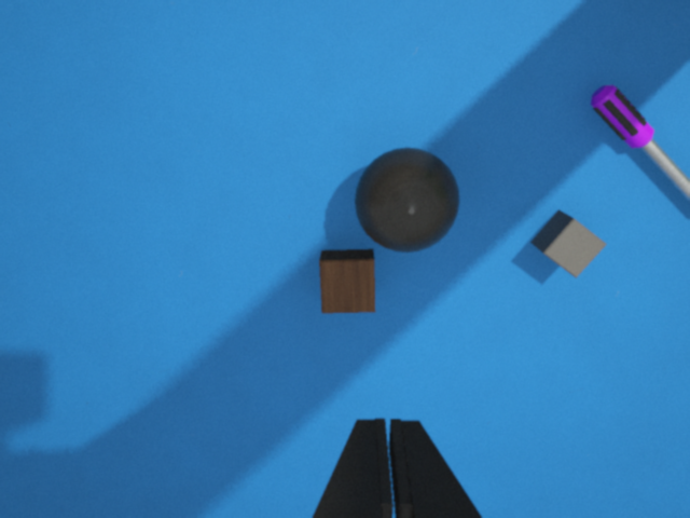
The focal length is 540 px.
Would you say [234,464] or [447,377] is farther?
[234,464]

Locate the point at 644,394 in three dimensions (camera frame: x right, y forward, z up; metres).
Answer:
(0.198, 0.358, -0.090)

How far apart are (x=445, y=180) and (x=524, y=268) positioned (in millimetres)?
96

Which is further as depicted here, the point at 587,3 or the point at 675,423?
the point at 675,423

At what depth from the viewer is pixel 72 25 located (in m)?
0.299

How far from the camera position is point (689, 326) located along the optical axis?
343 mm

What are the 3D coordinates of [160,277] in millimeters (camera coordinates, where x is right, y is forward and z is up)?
(-117, 342, -12)

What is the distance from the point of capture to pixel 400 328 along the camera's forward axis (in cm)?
34.8

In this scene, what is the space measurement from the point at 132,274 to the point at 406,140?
0.621 feet

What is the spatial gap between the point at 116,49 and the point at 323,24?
0.117 m

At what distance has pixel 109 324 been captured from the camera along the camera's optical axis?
0.352 m

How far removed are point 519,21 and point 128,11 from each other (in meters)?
0.213

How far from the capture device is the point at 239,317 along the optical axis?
0.348m

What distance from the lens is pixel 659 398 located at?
0.359 meters

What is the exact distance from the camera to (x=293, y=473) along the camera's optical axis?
38.2 centimetres

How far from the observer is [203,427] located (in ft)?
1.224

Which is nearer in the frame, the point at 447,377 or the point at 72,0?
the point at 72,0
